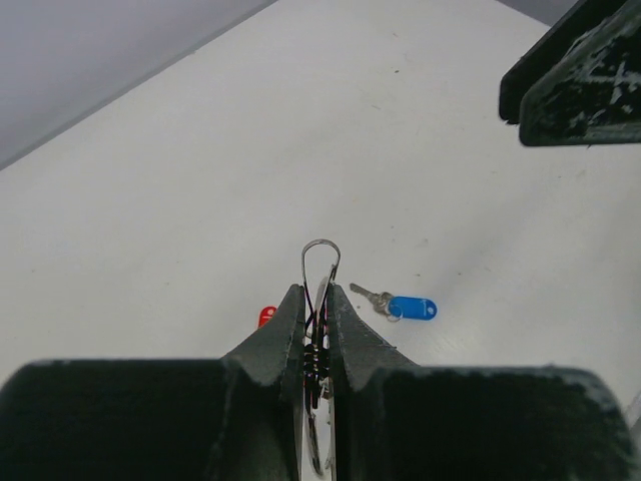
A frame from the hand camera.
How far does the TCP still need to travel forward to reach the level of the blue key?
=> 12.4 cm
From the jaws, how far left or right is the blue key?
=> 8.9 cm right
